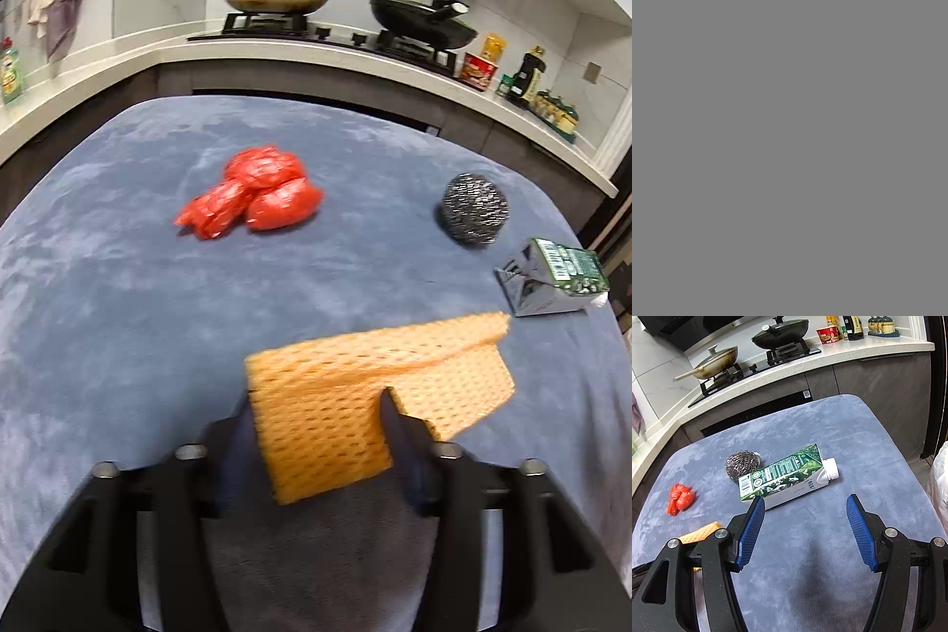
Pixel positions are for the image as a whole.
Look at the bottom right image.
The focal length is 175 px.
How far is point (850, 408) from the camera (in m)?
0.38
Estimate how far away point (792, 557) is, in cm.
18.0
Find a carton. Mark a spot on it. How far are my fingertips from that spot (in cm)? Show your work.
Where the fingertips would meet: at (807, 504), depth ≈ 12.9 cm
Carton: at (785, 477), depth ≈ 21.3 cm
Forward = object depth - fingertip depth = 21.3 - 12.9 = 8.4 cm
Right of the fingertips ≈ -2.6 cm
Down from the fingertips ≈ -1.0 cm
Distance = sqrt(forward^2 + right^2 + down^2) = sqrt(8.4^2 + (-2.6)^2 + (-1.0)^2) = 8.8 cm
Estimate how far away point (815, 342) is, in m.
0.98
